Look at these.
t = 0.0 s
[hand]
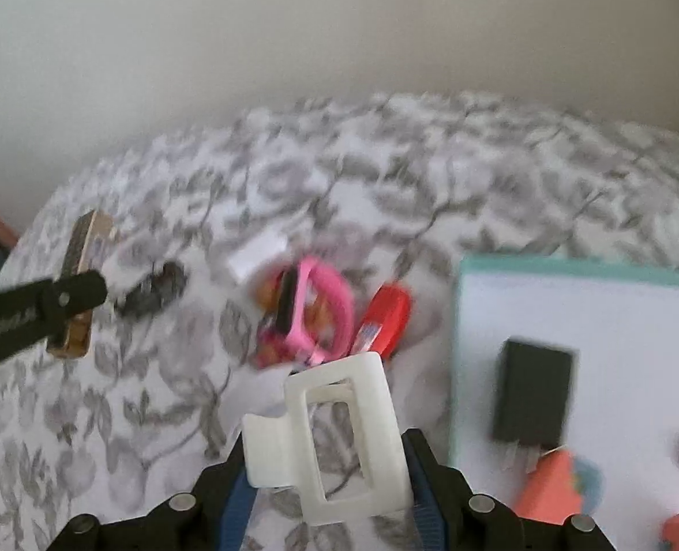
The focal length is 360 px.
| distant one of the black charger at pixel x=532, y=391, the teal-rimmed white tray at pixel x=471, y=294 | the teal-rimmed white tray |
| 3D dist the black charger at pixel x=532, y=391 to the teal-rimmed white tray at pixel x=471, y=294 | 84 mm |
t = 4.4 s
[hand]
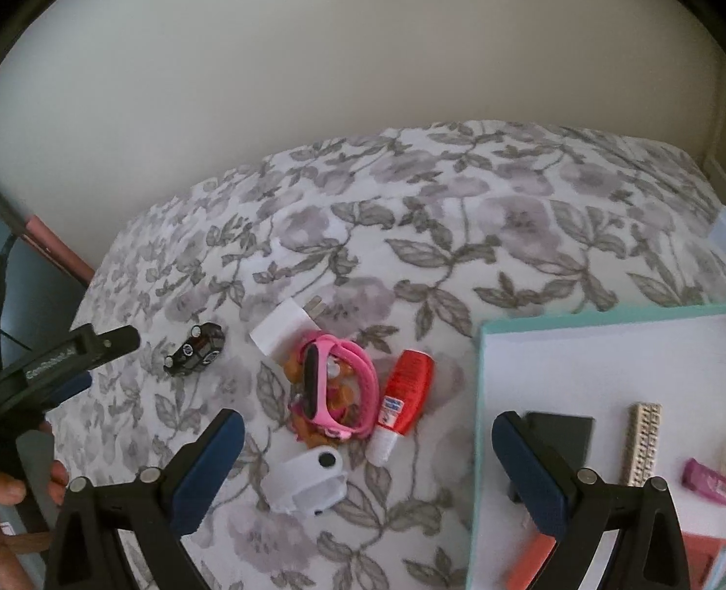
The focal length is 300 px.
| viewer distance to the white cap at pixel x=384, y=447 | 161 mm |
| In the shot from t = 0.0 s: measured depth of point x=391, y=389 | 200 mm |
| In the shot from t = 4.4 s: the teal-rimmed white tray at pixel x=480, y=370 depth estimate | 152 mm |
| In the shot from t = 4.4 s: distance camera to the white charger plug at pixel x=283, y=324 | 204 mm |
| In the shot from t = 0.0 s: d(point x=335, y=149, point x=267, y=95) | 236 mm |
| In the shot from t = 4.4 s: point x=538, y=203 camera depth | 222 mm |
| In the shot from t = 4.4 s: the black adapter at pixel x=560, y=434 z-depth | 118 mm |
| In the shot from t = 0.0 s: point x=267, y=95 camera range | 510 mm |
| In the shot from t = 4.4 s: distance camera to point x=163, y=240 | 455 mm |
